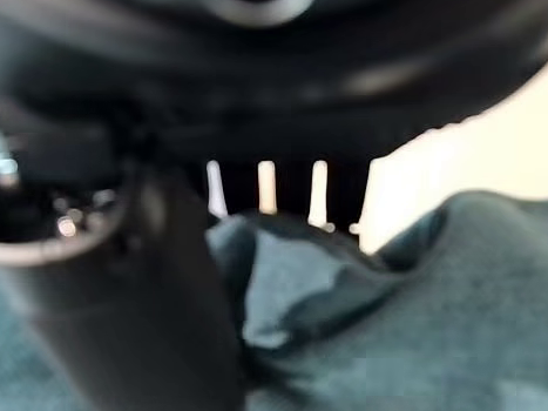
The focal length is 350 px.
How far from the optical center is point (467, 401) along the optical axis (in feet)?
0.274

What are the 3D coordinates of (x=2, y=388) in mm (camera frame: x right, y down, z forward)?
(-73, 49, 95)

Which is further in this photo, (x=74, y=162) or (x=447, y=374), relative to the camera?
(x=447, y=374)

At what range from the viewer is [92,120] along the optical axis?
5.7cm

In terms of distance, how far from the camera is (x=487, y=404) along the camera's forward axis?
8.3 cm

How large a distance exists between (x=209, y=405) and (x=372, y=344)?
0.042 metres

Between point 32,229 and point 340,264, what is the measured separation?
64mm

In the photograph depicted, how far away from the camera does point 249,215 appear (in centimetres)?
10.2

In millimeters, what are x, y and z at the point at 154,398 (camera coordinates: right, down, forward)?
(-25, 40, 72)

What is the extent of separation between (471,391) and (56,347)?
0.307 ft

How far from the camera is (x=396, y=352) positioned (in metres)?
0.086

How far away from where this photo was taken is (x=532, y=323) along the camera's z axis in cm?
8.4

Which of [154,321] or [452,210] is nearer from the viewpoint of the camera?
[154,321]

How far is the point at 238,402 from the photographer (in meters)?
0.083

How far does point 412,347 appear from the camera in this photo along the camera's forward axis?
0.086m

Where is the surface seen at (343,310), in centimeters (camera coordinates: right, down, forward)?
(1.7, 2.6, 8.6)

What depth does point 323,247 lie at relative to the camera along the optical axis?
0.089 meters

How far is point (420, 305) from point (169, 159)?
0.225 feet

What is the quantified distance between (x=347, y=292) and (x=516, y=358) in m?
0.046

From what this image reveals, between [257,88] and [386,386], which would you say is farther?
[386,386]

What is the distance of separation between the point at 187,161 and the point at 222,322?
0.036 m
